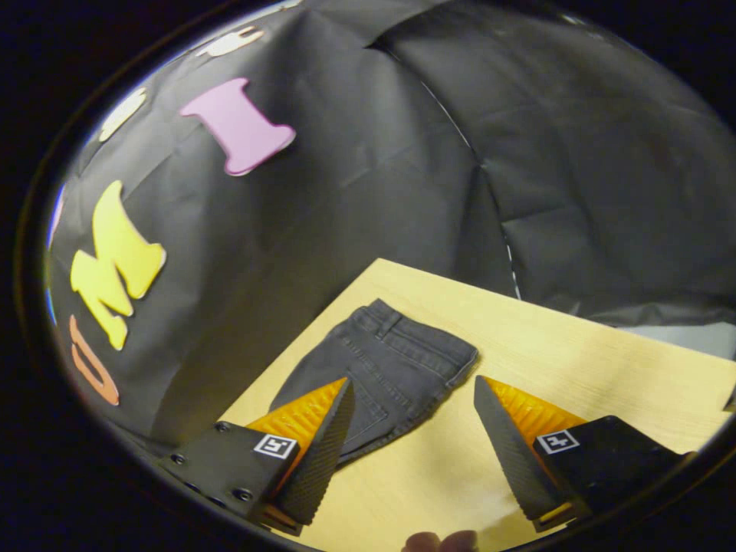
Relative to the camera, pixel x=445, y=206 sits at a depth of 575 mm.
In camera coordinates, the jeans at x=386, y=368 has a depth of 274 mm.
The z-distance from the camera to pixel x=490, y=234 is 668 mm.
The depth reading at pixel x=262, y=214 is 457 mm.
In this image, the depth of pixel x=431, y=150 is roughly 537 mm.
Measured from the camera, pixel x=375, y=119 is 493 mm away.
